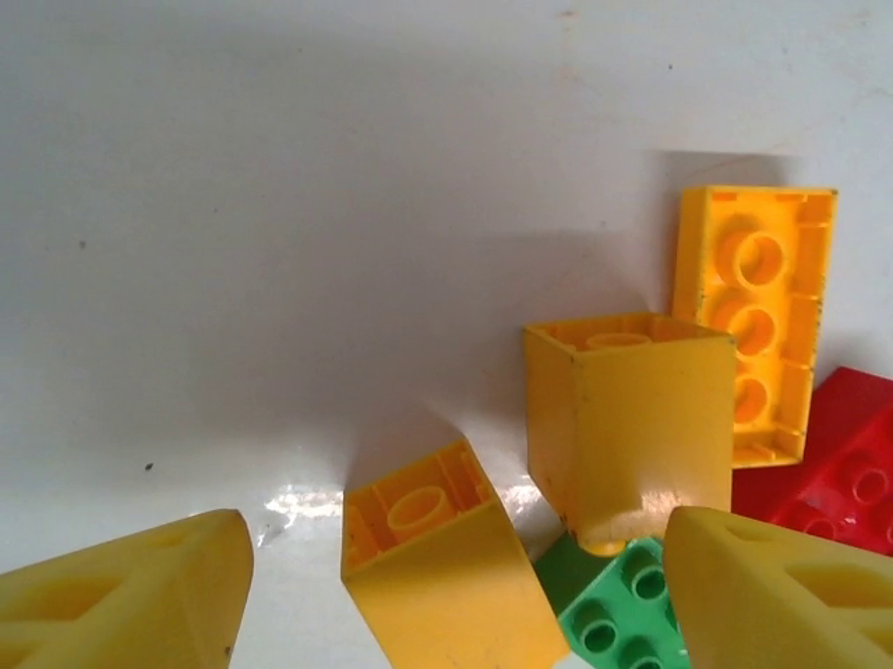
from the fingertips, is the green brick at [611, 606] under 4 cm away
Answer: No
from the fingertips, is the hollow yellow brick at [438, 577] under 2.7 cm away
Answer: Yes
